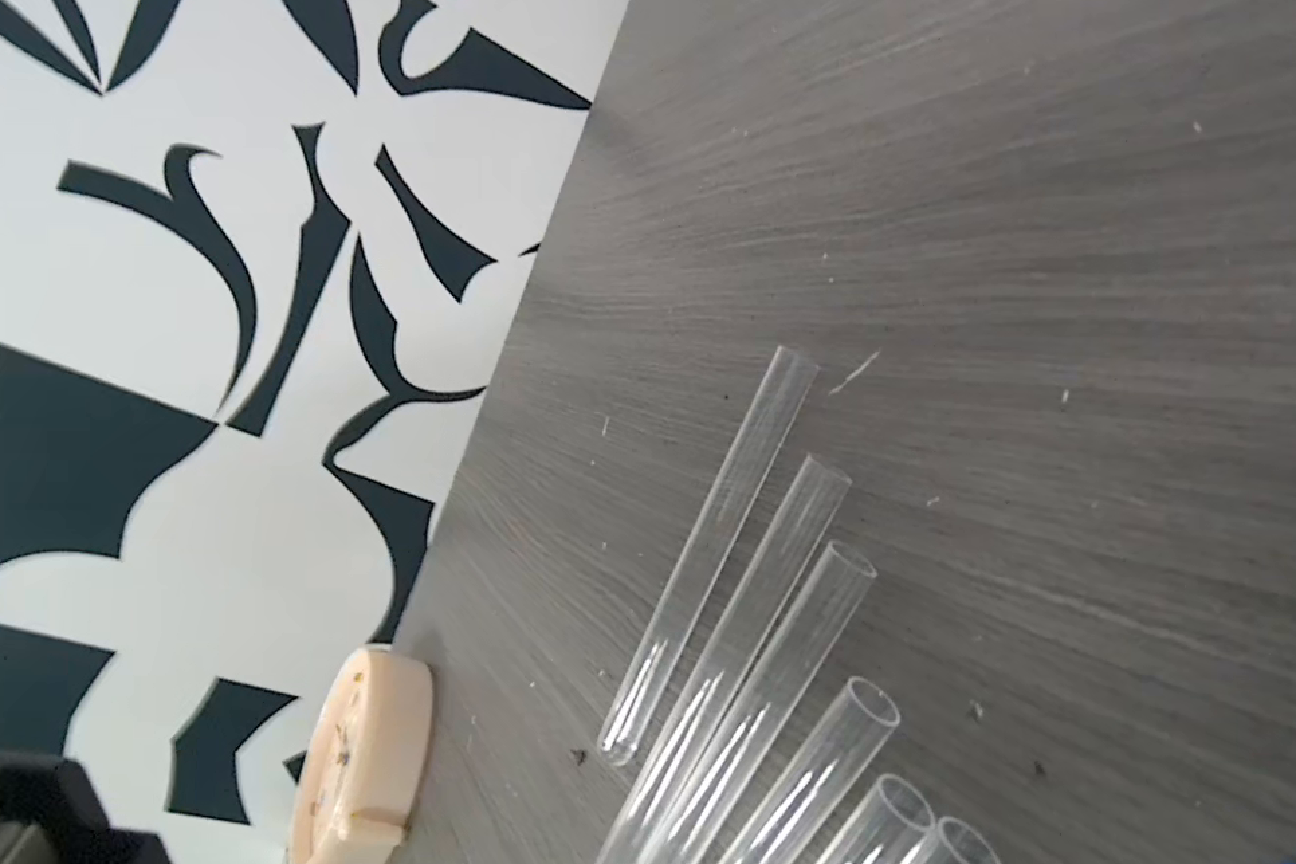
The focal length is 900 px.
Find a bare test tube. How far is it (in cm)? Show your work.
Location: (790, 368)
Opposite edges: (608, 759), (799, 353)
Apparent span = √((799 − 608)² + (759 − 353)²) = 449 px
Actual span ≈ 16.2 cm
Distance = focal length × actual span ÷ apparent span = 900 × 16.2 ÷ 449 = 32.5 cm
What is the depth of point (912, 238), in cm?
28.9
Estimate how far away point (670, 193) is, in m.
0.495
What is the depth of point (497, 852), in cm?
40.9
